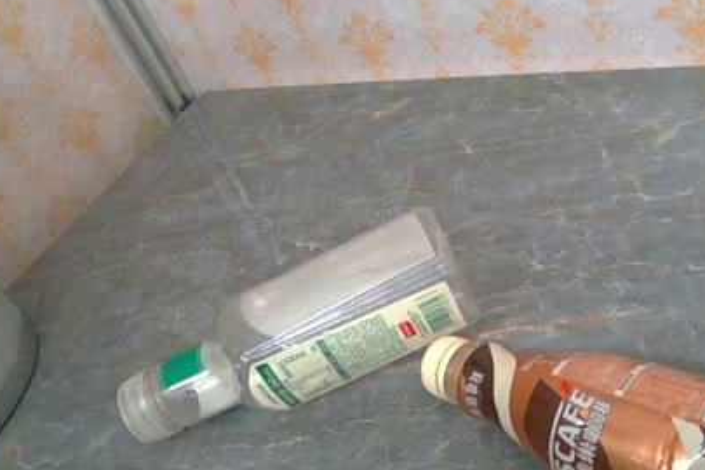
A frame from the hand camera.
the bottle at x=362, y=305 maximum length: 203 millimetres
the bottle at x=362, y=305 width, estimated: 67 millimetres
estimated depth of the bottle at x=362, y=305: 345 millimetres
